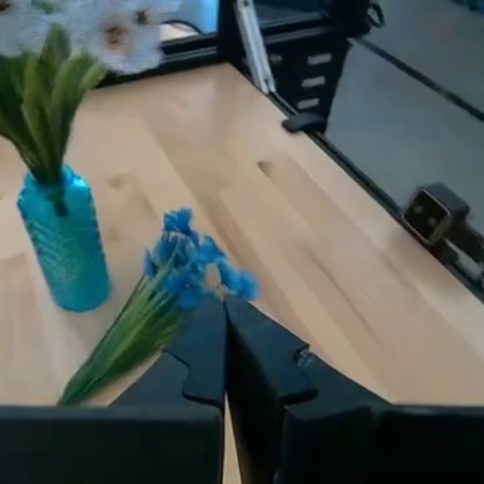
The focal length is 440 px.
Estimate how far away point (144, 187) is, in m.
0.519
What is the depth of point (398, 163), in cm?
212.6
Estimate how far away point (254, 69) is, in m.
0.673
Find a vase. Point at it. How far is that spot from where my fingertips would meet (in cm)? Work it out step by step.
Where the fingertips would meet: pixel (225, 322), depth ≈ 11.0 cm
Vase: pixel (57, 207), depth ≈ 32.1 cm
Ahead = object depth - fingertip depth = 32.1 - 11.0 = 21.1 cm
Right of the fingertips ≈ -10.5 cm
Down from the fingertips ≈ -4.7 cm
Total distance = sqrt(ahead^2 + right^2 + down^2) = sqrt(21.1^2 + (-10.5)^2 + (-4.7)^2) = 24.0 cm
